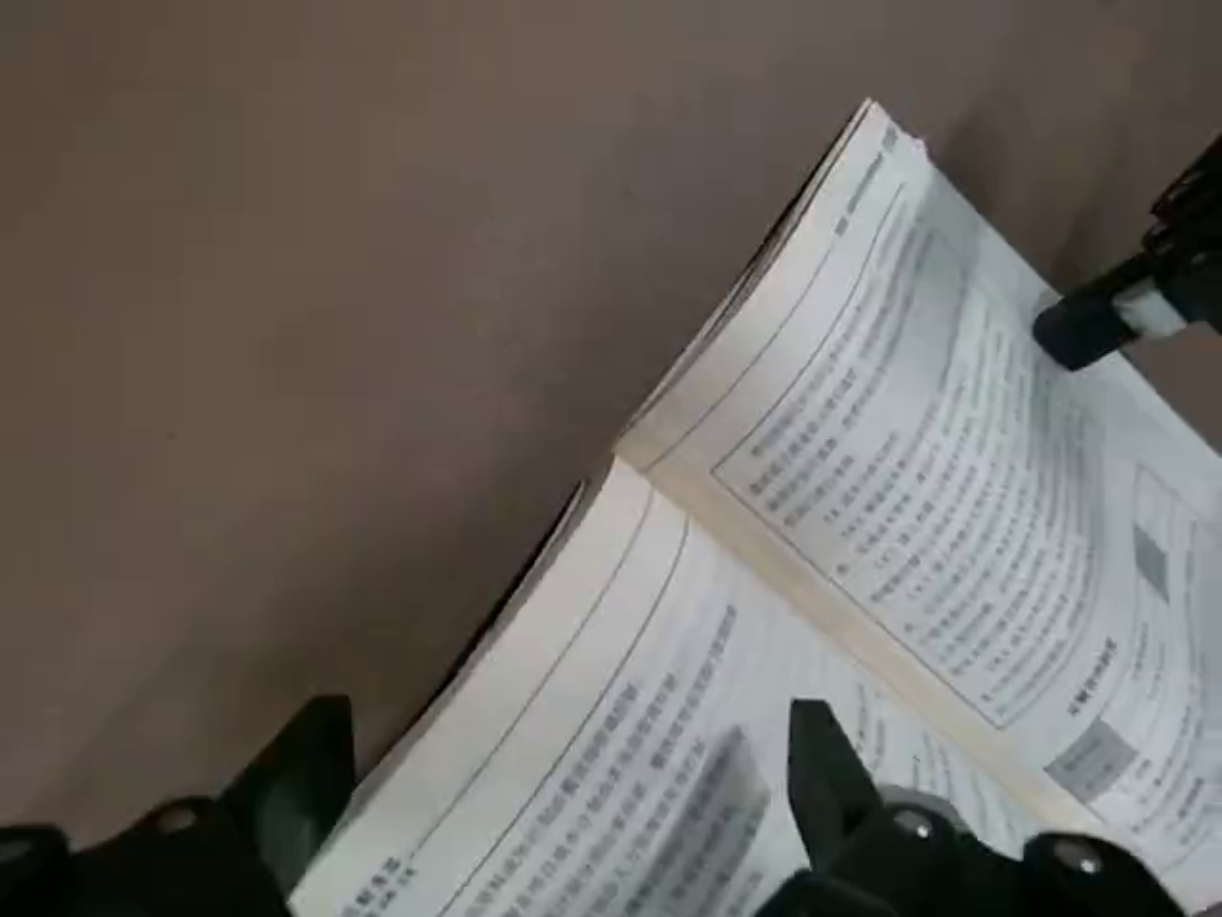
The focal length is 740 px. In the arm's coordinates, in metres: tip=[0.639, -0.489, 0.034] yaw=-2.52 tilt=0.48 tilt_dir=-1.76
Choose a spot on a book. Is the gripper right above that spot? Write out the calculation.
Book: pixel (863, 507)
Where the gripper would land: (574, 709)
Offset right in the picture ~ 0.082 m
Offset up in the picture ~ 0.048 m
Picture right, in the arm's axes = (cos(yaw), sin(yaw)) = (cos(-2.52), sin(-2.52)) = (-0.813, -0.582)
Picture up, in the arm's axes = (-sin(yaw), cos(yaw)) = (0.582, -0.813)
Move = offset right * picture right + offset up * picture up = 0.082 * (-0.813, -0.582) + 0.048 * (0.582, -0.813) = (-0.039, -0.087) m
Goal = tip + move = (0.639, -0.489) + (-0.039, -0.087) = (0.600, -0.576) m
Length of the move = sqrt((-0.039)**2 + (-0.087)**2) = 0.095 m
Lined up (within 0.02 m)? 0.095 >= 0.02, so no
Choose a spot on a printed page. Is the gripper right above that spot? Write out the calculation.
Printed page: pixel (875, 434)
Where the gripper would land: (574, 709)
Offset right in the picture ~ 0.085 m
Offset up in the picture ~ 0.067 m
Picture right, in the arm's axes = (cos(yaw), sin(yaw)) = (cos(-2.52), sin(-2.52)) = (-0.813, -0.582)
Picture up, in the arm's axes = (-sin(yaw), cos(yaw)) = (0.582, -0.813)
Move = offset right * picture right + offset up * picture up = 0.085 * (-0.813, -0.582) + 0.067 * (0.582, -0.813) = (-0.030, -0.104) m
Goal = tip + move = (0.639, -0.489) + (-0.030, -0.104) = (0.609, -0.593) m
Length of the move = sqrt((-0.030)**2 + (-0.104)**2) = 0.108 m
Lined up (within 0.02 m)? 0.108 >= 0.02, so no
